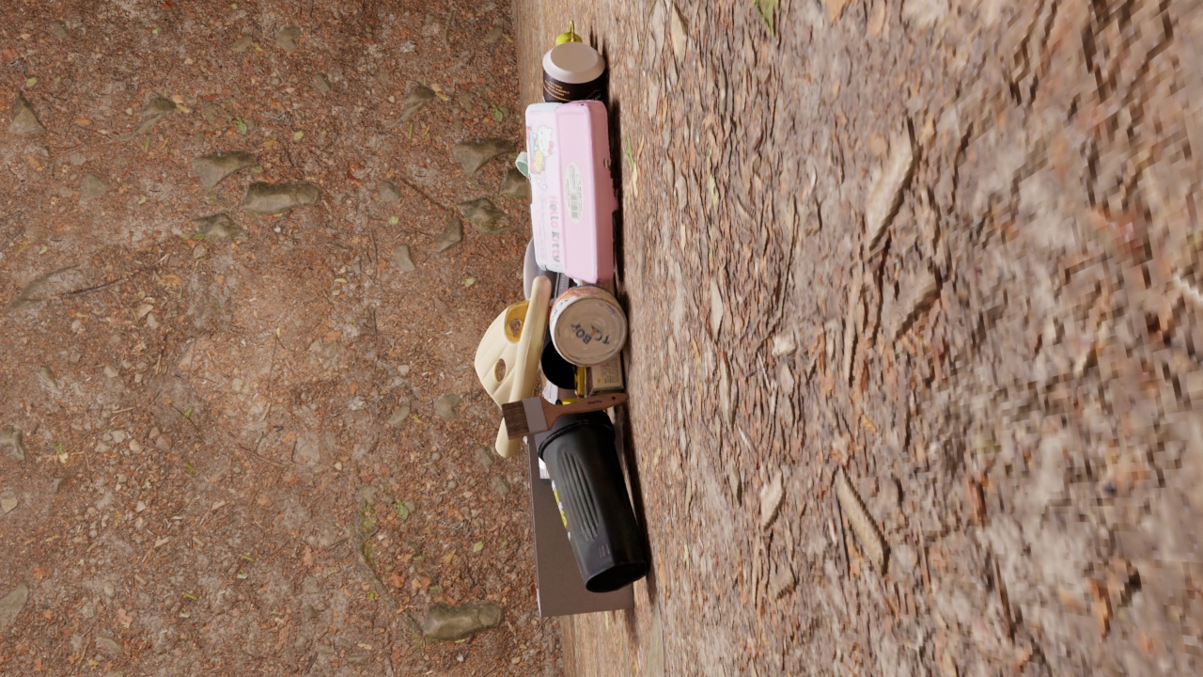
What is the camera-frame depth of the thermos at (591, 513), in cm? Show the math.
Edge pixels: (568, 414), (615, 590)
True span parallel to the image plane ≈ 20.6 cm
Span in pixels = √((615 − 568)² + (590 − 414)²) = 182 px
Focal length ≈ 860 px
Depth = focal length × true span / span in pixels = 860 × 20.6 / 182 = 97.3 cm
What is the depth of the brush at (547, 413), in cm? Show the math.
Edge pixels: (504, 422), (627, 394)
True span parallel to the image plane ≈ 14.2 cm
Span in pixels = √((627 − 504)² + (422 − 394)²) = 126 px
Depth = focal length × true span / span in pixels = 860 × 14.2 / 126 = 96.9 cm
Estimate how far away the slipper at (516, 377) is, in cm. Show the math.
Edge pixels: (536, 277), (506, 457)
True span parallel to the image plane ≈ 22.3 cm
Span in pixels = √((536 − 506)² + (457 − 277)²) = 182 px
Depth = focal length × true span / span in pixels = 860 × 22.3 / 182 = 105.4 cm
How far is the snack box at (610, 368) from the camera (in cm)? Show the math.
Edge pixels: (598, 283), (604, 393)
True span parallel to the image plane ≈ 13.8 cm
Span in pixels = √((604 − 598)² + (393 − 283)²) = 110 px
Depth = focal length × true span / span in pixels = 860 × 13.8 / 110 = 107.9 cm
